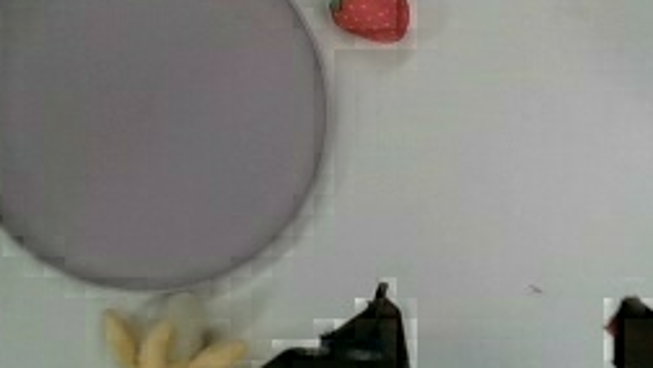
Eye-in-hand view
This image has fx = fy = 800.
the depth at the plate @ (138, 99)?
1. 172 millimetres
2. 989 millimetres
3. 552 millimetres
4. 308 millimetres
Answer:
3
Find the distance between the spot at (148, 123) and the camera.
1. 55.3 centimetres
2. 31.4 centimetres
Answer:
1
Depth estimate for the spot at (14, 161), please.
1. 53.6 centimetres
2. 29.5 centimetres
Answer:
1
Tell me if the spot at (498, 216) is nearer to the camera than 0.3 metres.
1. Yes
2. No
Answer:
2
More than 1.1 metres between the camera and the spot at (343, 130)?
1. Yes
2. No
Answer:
2
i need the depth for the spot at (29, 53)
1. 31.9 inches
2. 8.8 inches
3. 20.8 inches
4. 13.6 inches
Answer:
3
